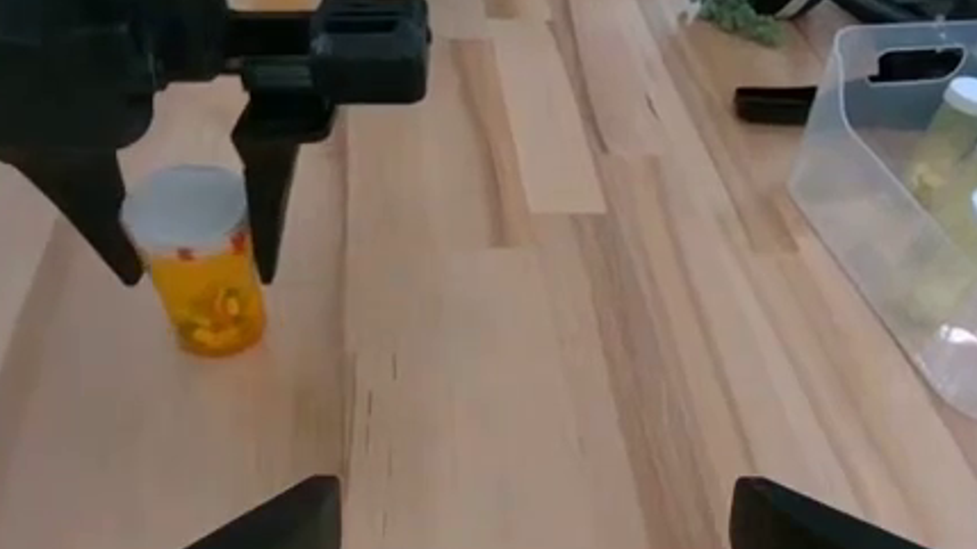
How far ahead of the fingertips, in the direction they point, is the white cap near (185, 210)? Use metres. Just the number.
=> 0.172
Is the white cap near (185, 210) to your left, gripper-wise? Reply YES or NO.
=> YES
The white cap near (185, 210): does the gripper go up or down in its camera picture to point straight at it?
=> up
